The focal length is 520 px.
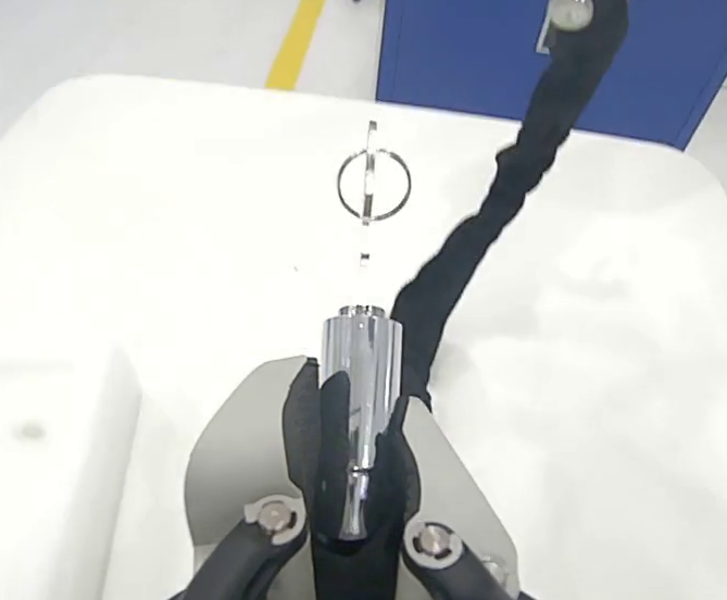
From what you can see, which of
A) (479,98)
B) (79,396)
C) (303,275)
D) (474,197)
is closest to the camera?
(79,396)

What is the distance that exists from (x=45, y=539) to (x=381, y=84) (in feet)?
3.33

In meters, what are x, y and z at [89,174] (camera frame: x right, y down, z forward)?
(-0.209, -0.095, 0.415)

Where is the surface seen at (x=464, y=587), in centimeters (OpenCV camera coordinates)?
(1.5, 4.2, 7.0)

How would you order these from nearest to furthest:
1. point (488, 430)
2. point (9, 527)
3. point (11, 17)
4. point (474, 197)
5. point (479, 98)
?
point (9, 527) → point (488, 430) → point (474, 197) → point (479, 98) → point (11, 17)

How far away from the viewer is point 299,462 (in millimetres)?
97

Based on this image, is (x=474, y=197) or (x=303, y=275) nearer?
(x=303, y=275)

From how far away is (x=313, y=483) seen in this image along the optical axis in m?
0.10

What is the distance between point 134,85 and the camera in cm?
51.5

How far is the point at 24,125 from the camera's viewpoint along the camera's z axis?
458mm

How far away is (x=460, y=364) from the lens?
30.8 centimetres

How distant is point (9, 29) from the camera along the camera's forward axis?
6.640ft

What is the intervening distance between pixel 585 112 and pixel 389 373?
1.11 m

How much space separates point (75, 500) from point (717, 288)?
0.42m

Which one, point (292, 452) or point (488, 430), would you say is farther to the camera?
point (488, 430)

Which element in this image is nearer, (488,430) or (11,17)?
(488,430)

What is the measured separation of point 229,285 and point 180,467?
0.432ft

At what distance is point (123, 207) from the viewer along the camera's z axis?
389 mm

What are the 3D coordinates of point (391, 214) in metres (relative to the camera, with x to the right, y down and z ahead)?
(0.021, -0.061, 0.404)

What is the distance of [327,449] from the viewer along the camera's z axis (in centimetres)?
10.9

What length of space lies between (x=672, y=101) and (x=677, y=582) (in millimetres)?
1056

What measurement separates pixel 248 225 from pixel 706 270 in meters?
0.34

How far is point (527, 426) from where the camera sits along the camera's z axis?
0.917 ft
